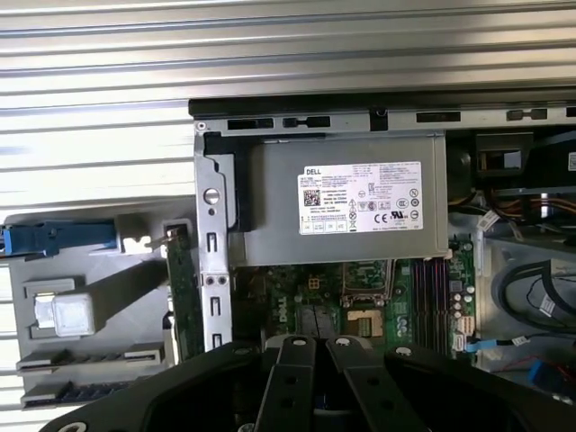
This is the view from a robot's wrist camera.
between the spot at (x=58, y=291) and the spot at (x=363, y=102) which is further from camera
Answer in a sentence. Between the spot at (x=58, y=291) and the spot at (x=363, y=102), the greater distance from the camera belongs to the spot at (x=58, y=291).
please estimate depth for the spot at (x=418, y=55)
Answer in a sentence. The spot at (x=418, y=55) has a depth from the camera of 36.8 cm.
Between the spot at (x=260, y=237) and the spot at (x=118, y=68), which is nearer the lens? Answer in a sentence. Depth-wise, of the spot at (x=118, y=68) and the spot at (x=260, y=237), the nearer is the spot at (x=260, y=237).
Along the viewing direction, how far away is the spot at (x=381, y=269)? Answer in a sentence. From the lens, the spot at (x=381, y=269) is about 36.9 cm away.
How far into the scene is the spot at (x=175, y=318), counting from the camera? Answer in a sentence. The spot at (x=175, y=318) appears at a camera distance of 30.1 cm.
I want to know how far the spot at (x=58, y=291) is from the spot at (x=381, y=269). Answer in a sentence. The spot at (x=381, y=269) lies at a distance from the spot at (x=58, y=291) of about 33.5 cm.
